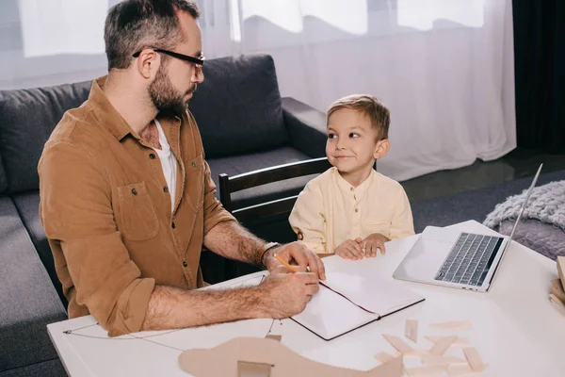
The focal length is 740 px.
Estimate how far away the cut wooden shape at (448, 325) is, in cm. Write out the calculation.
Edge pixels: (430, 326), (471, 324)
Actual size ≈ 8.2 cm
Size in the image = √((471 − 430)² + (326 − 324)²) = 41 px
Depth = focal length × actual size ÷ size in the image = 740 × 8.2 ÷ 41 = 148.0 cm
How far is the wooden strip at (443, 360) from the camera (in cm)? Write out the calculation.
Edge pixels: (420, 360), (466, 360)
Actual size ≈ 8.3 cm
Size in the image = 466 − 420 = 46 px
Depth = focal length × actual size ÷ size in the image = 740 × 8.3 ÷ 46 = 133.5 cm
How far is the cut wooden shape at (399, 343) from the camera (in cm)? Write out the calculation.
Edge pixels: (382, 334), (412, 350)
Actual size ≈ 6.5 cm
Size in the image = √((412 − 382)² + (350 − 334)²) = 34 px
Depth = focal length × actual size ÷ size in the image = 740 × 6.5 ÷ 34 = 141.5 cm
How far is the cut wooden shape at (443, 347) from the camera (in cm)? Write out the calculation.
Edge pixels: (452, 336), (434, 355)
Actual size ≈ 4.9 cm
Size in the image = √((452 − 434)² + (355 − 336)²) = 26 px
Depth = focal length × actual size ÷ size in the image = 740 × 4.9 ÷ 26 = 139.5 cm
